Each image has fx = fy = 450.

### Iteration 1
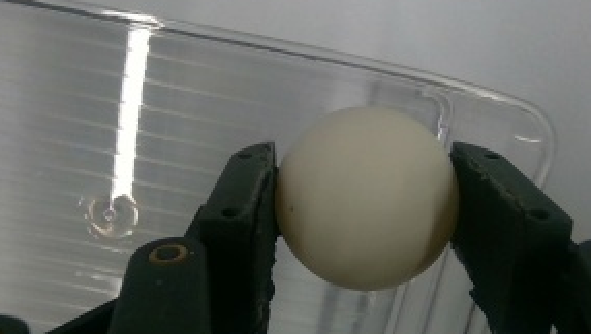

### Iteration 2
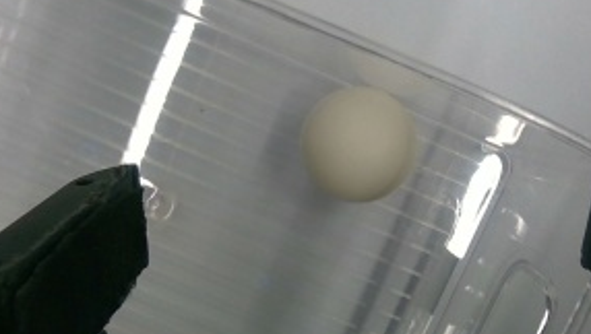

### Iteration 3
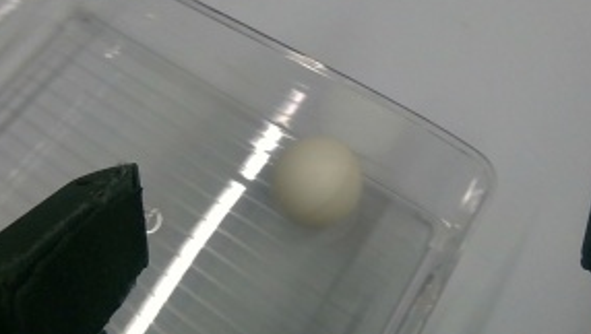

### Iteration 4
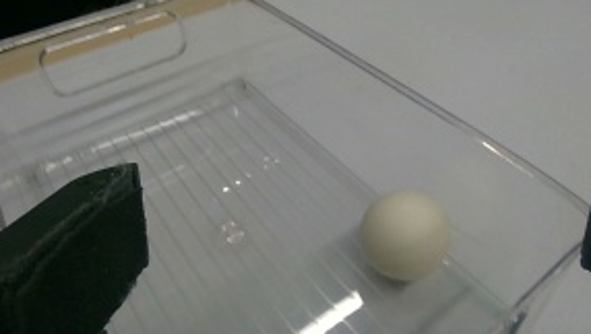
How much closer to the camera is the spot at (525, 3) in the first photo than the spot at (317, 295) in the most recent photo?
4.8cm
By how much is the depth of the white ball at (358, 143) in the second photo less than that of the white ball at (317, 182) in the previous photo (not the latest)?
4.6cm
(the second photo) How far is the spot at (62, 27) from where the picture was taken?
18.7cm
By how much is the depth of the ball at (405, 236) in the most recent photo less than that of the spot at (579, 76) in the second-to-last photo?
4.7cm
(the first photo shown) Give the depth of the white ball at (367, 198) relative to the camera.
7.3cm
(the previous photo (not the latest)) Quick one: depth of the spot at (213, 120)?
24.9cm
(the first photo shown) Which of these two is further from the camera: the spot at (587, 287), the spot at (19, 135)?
the spot at (19, 135)
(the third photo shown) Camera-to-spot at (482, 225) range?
21.6cm
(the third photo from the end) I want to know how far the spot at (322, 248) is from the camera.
19.3cm
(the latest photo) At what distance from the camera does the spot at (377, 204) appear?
20.2cm
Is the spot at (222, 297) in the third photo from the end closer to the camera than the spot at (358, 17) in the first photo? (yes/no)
no
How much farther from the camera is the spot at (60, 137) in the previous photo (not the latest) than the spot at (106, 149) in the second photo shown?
6.2cm
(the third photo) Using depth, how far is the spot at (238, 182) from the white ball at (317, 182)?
6.1cm
